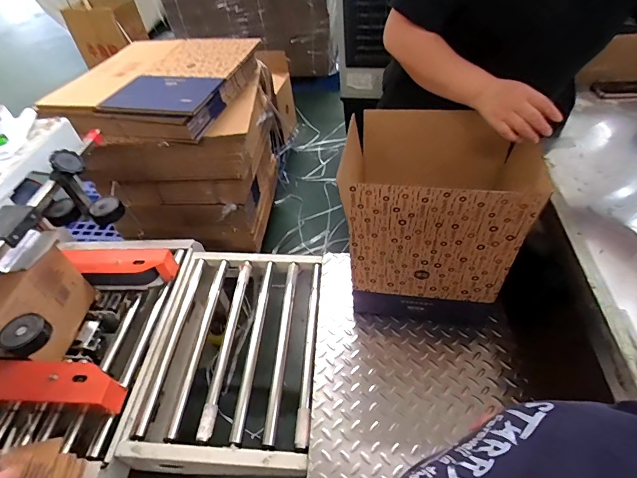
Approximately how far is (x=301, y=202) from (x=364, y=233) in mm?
984

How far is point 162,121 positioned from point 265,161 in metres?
0.49

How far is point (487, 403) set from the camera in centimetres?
78.1

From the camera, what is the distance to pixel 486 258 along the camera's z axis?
70.5cm

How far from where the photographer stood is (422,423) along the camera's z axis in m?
0.79

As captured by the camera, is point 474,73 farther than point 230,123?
No

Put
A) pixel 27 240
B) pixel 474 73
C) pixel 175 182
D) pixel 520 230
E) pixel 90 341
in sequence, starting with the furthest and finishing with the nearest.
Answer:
pixel 175 182 > pixel 90 341 > pixel 27 240 > pixel 520 230 > pixel 474 73

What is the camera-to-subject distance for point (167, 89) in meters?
1.14

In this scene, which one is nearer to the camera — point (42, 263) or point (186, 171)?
point (42, 263)

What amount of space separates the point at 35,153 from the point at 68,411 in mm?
589

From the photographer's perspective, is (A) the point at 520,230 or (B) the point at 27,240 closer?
(A) the point at 520,230

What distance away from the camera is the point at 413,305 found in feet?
2.86

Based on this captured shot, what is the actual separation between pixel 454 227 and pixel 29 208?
2.708ft

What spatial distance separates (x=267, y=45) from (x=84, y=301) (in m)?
1.65

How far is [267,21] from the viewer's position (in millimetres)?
2026

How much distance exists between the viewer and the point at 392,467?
29.21 inches

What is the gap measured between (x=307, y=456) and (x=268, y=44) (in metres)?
2.00

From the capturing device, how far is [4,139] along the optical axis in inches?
33.31

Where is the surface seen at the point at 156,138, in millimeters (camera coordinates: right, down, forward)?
(-483, -299, 1122)

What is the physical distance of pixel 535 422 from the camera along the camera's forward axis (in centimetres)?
26.7

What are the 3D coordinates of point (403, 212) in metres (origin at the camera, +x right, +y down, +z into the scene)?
(0.152, -0.047, 0.670)

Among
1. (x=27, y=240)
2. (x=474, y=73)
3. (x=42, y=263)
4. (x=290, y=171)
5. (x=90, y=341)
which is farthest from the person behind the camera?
(x=290, y=171)

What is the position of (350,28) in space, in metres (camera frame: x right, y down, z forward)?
(0.104, -0.679, 1.215)
